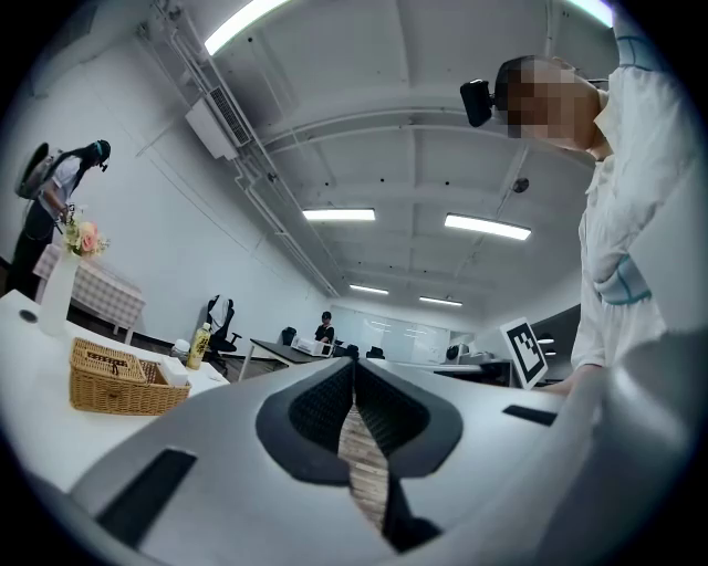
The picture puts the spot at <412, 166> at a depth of 2.06 m.
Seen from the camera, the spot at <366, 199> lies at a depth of 2.96 m.
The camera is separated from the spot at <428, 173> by 2.20 m.
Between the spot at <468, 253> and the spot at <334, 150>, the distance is 3.48 m.
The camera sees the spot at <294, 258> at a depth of 4.35 m.
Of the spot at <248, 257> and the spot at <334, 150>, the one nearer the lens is the spot at <334, 150>.
